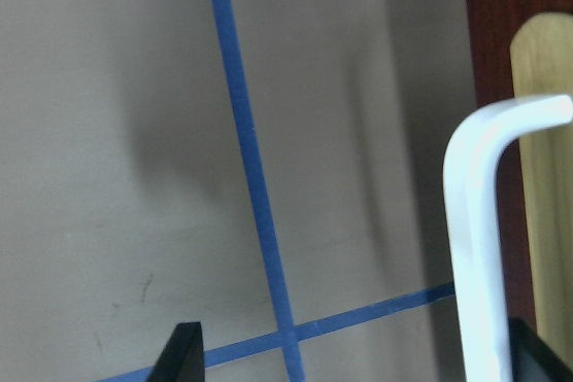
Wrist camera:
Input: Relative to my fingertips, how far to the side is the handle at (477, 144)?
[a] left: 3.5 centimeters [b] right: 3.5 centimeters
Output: b
